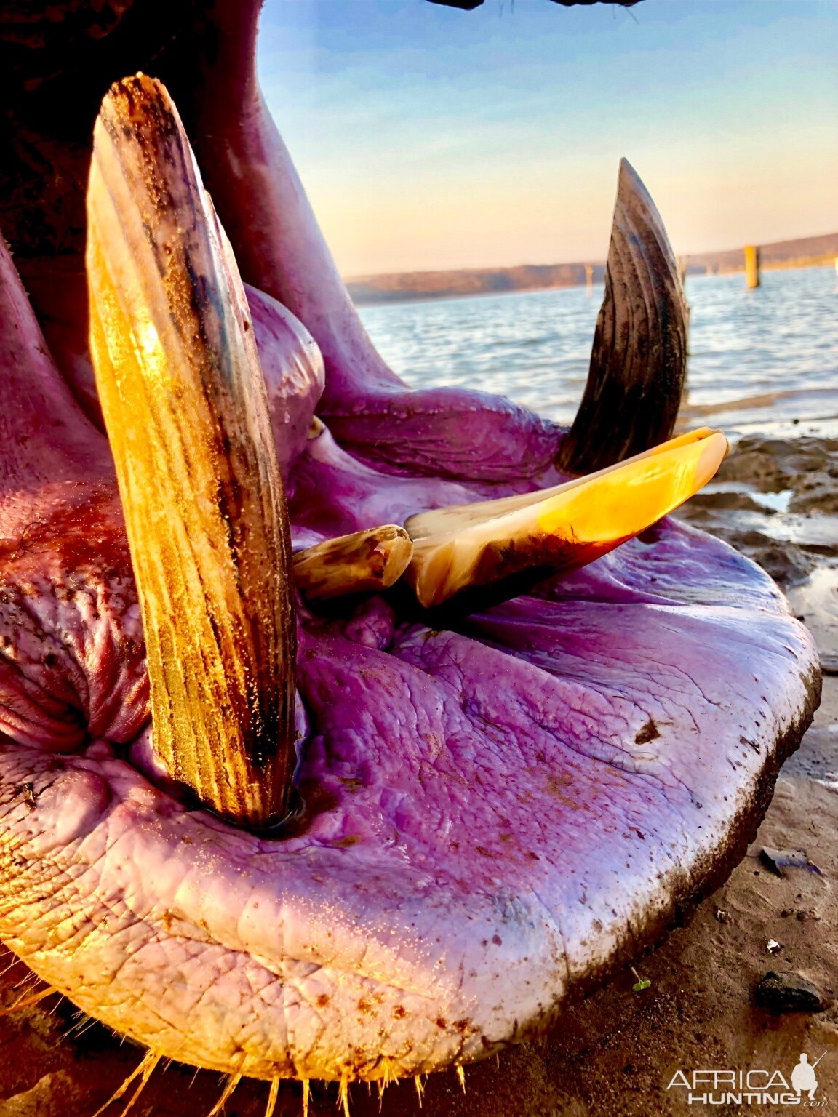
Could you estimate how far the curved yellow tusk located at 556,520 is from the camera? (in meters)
0.537 m
